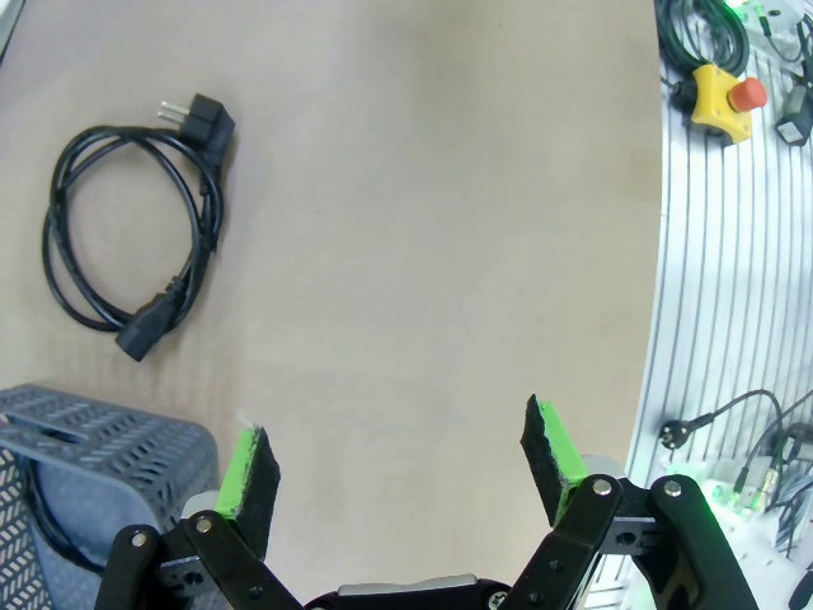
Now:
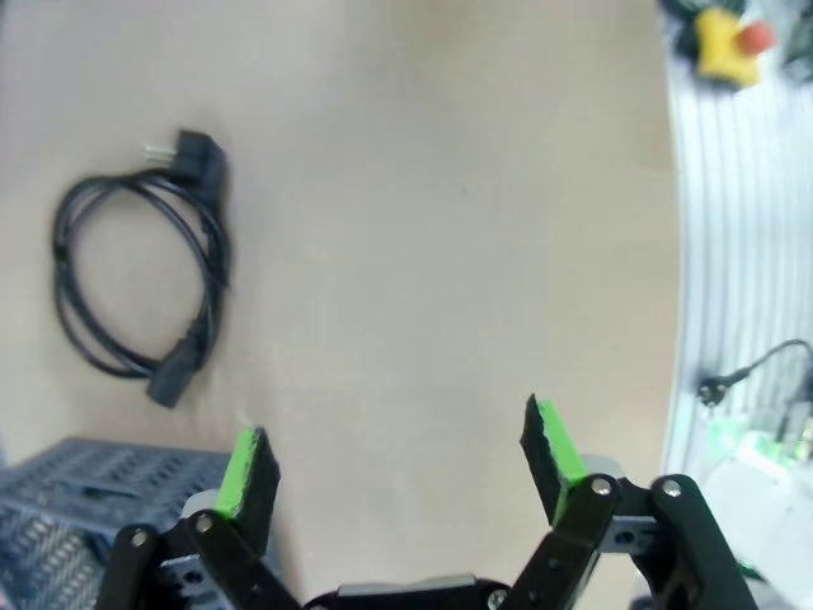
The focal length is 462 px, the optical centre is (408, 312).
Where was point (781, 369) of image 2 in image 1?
[744, 421]
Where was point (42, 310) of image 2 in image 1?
[27, 251]
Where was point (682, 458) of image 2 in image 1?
hidden
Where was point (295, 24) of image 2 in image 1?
[320, 17]
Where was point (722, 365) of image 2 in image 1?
[685, 410]
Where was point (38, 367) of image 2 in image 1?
[12, 308]
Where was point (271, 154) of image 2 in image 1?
[277, 132]
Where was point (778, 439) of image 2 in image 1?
[736, 489]
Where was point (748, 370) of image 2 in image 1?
[712, 416]
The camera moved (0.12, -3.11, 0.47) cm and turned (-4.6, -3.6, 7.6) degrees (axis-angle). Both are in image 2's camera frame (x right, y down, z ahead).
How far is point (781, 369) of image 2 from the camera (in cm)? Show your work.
In image 1: (744, 421)
Lens distortion: too large to triangulate
Depth by eye: about 46.5 cm
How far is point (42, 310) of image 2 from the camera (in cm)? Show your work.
In image 1: (27, 251)
Lens distortion: too large to triangulate
Depth by eye: about 29.3 cm
